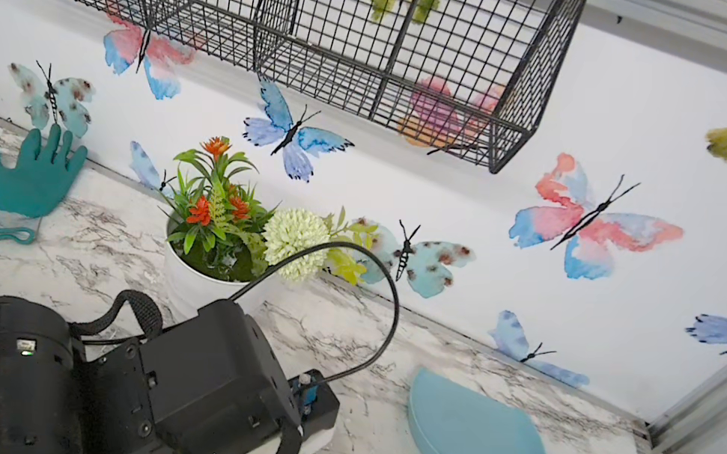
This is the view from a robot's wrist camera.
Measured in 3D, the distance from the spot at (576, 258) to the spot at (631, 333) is 11cm.
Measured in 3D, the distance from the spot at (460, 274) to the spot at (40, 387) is 58cm.
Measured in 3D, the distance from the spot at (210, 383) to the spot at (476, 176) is 47cm.
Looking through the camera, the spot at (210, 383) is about 20cm away.
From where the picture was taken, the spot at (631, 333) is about 69cm away.
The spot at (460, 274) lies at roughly 69cm from the camera.
